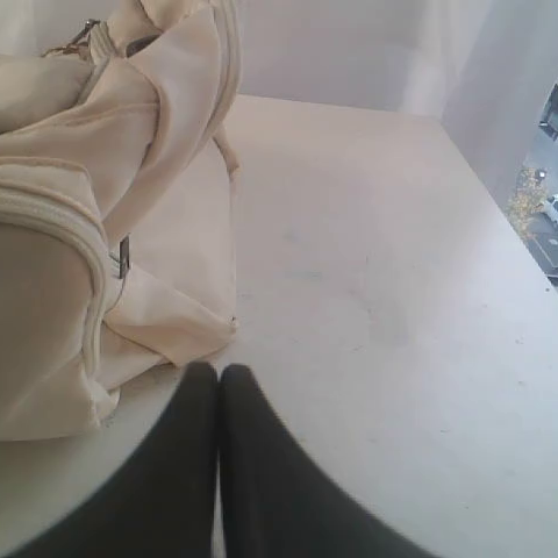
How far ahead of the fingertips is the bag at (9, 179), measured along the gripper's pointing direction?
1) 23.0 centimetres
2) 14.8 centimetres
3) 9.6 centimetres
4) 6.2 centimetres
4
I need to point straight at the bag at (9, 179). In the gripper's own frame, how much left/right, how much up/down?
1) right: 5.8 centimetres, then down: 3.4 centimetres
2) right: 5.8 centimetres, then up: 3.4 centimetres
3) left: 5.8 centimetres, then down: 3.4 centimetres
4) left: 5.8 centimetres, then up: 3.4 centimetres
4
